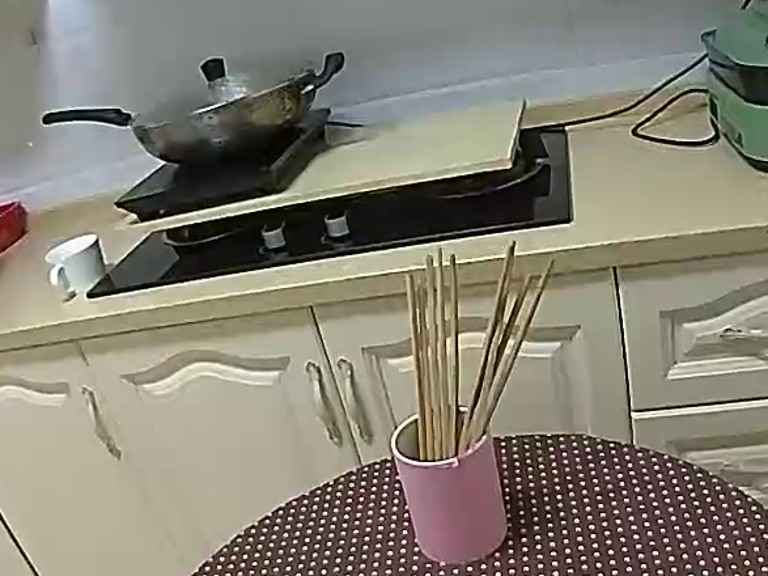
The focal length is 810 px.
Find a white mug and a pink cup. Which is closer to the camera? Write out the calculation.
White mug: at (73, 267), depth ≈ 126.4 cm
Pink cup: at (452, 498), depth ≈ 62.9 cm
Comparison: 62.9 < 126.4
Closer to the camera: pink cup
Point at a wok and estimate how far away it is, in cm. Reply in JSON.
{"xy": [249, 119], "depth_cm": 119.7}
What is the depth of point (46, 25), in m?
1.56
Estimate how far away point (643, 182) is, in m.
1.06
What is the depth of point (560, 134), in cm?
133.9
